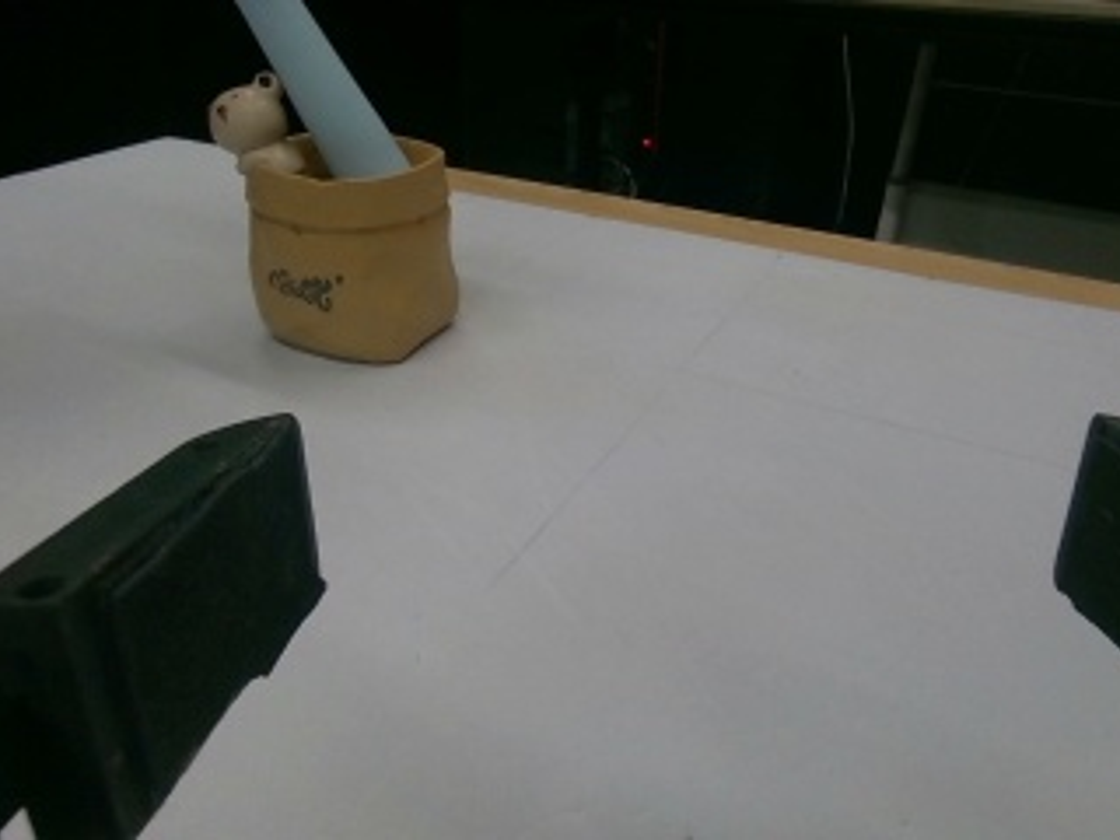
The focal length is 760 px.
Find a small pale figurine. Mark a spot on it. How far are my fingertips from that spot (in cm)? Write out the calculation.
Where the fingertips would meet: pixel (681, 464), depth ≈ 11.2 cm
Small pale figurine: pixel (250, 120), depth ≈ 27.5 cm
Forward = object depth − fingertip depth = 27.5 − 11.2 = 16.3 cm
Right of the fingertips ≈ -14.4 cm
Down from the fingertips ≈ -11.5 cm
Straight-line distance = √(forward² + right² + down²) = √(16.3² + (-14.4)² + (-11.5)²) = 24.6 cm
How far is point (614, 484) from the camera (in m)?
0.250
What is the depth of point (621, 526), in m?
0.233
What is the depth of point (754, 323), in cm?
34.9
